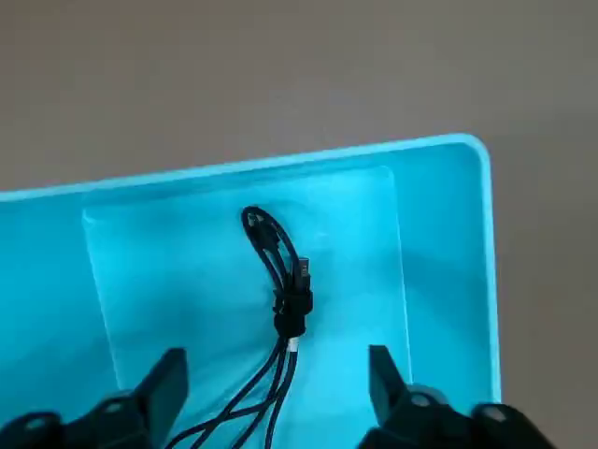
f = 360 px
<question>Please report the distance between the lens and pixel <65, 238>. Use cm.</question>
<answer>The range from the camera to pixel <65, 238> is 23.1 centimeters.</answer>
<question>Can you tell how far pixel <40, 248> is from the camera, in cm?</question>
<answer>From where the picture was taken, pixel <40, 248> is about 20.9 centimeters away.</answer>
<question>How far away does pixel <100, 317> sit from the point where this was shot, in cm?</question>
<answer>The distance from the camera to pixel <100, 317> is 25.4 centimeters.</answer>
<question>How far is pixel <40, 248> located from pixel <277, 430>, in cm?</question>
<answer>The direct distance between pixel <40, 248> and pixel <277, 430> works out to 20.7 centimeters.</answer>
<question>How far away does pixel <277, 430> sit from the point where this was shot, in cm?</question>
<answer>The range from the camera to pixel <277, 430> is 27.5 centimeters.</answer>
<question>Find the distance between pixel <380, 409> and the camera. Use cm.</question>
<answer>Pixel <380, 409> lies at roughly 12.0 centimeters from the camera.</answer>
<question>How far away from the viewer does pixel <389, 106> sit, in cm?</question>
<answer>The camera is separated from pixel <389, 106> by 24.9 centimeters.</answer>
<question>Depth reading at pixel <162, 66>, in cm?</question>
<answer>From the viewpoint of this photo, pixel <162, 66> is 23.6 centimeters away.</answer>
